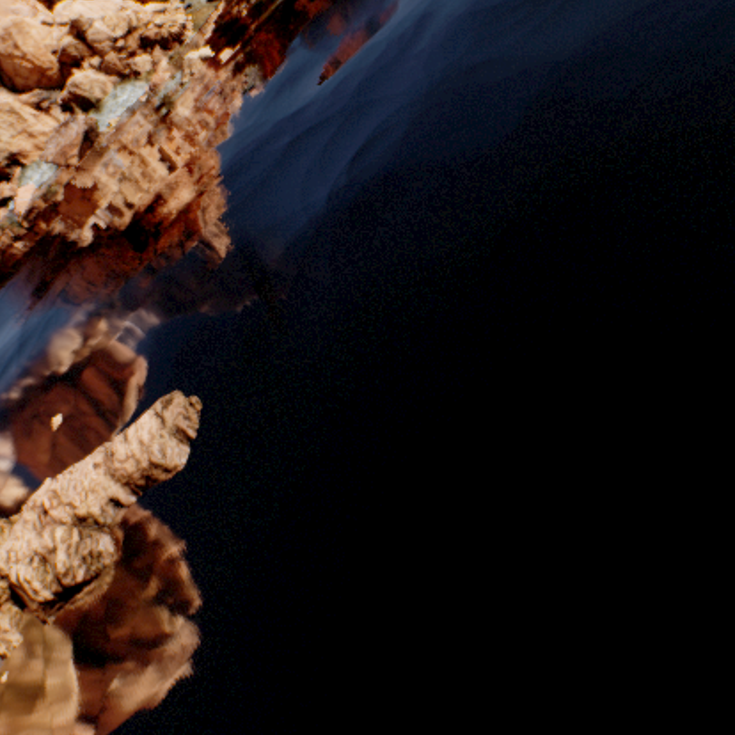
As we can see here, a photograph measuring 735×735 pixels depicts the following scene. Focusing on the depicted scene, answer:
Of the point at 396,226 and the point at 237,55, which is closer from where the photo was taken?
the point at 396,226

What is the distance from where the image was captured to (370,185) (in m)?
14.4

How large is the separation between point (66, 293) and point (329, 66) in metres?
14.1

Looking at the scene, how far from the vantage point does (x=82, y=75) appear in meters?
38.4

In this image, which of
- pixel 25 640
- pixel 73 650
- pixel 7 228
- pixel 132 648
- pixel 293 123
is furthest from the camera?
pixel 7 228

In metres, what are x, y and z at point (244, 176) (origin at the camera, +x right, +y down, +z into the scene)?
(-4.38, -6.86, 19.41)

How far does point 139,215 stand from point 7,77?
2745 cm

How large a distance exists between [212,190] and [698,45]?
15.6m

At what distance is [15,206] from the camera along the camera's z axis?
36.7m

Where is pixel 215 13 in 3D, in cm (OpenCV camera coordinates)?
(-1107, -2593, 3846)

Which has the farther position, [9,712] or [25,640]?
[25,640]

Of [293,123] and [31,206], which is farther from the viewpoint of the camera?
[31,206]

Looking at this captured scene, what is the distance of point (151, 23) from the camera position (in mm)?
37923

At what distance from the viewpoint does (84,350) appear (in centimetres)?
1889

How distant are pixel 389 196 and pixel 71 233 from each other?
20903 mm

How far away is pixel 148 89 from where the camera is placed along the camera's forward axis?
36094 millimetres

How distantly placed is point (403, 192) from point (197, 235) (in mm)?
8620

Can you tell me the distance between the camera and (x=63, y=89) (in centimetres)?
3991

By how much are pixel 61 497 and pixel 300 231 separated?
28.5ft

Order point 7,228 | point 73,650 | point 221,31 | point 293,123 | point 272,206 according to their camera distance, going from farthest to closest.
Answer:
point 7,228, point 221,31, point 293,123, point 272,206, point 73,650

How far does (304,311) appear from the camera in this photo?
519 inches

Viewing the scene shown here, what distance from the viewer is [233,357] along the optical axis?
45.3 ft

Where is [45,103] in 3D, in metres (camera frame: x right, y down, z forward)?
(-23.92, -19.70, 39.72)
